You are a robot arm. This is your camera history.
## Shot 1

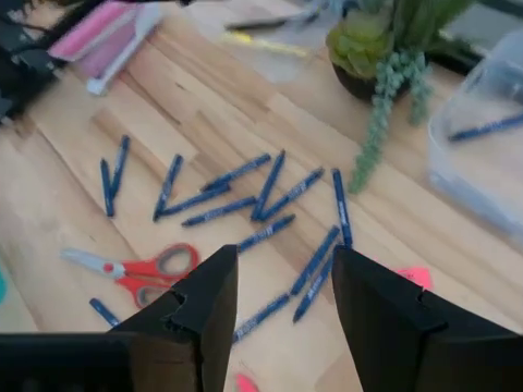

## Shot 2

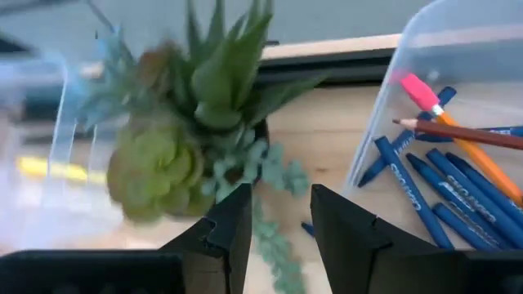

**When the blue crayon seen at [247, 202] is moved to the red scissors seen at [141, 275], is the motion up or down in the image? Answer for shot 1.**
down

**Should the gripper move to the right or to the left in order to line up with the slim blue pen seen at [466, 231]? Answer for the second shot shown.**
right

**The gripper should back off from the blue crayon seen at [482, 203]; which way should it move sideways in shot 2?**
left

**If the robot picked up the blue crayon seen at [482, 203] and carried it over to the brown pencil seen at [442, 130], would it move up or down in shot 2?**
up

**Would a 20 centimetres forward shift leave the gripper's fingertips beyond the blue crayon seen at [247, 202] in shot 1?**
No.

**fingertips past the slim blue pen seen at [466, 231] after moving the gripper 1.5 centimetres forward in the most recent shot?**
No.

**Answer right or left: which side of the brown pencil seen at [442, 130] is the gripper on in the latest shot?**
left

